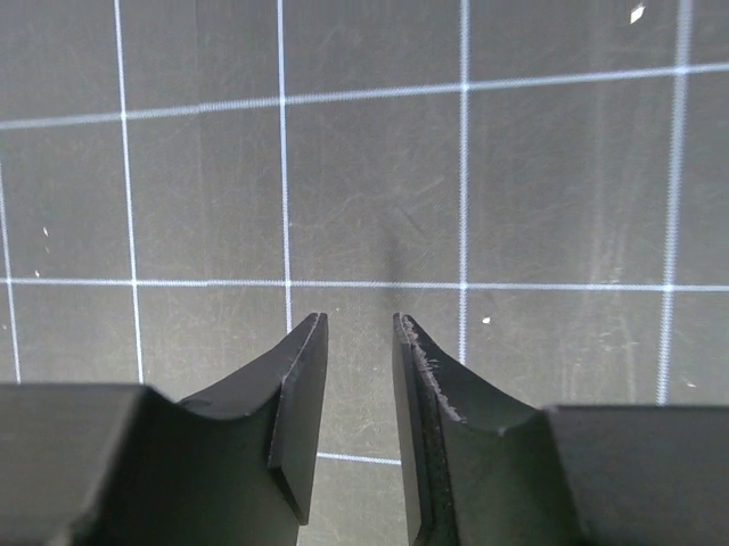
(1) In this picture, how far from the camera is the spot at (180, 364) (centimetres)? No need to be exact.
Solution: 29 centimetres from the camera.
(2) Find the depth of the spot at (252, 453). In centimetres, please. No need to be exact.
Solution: Somewhere near 6 centimetres.
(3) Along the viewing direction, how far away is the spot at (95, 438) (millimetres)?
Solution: 32 millimetres, roughly.
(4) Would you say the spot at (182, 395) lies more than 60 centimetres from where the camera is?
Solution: No
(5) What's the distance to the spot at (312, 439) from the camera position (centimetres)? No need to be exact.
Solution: Looks like 11 centimetres.
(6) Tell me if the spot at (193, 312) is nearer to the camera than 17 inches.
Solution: Yes
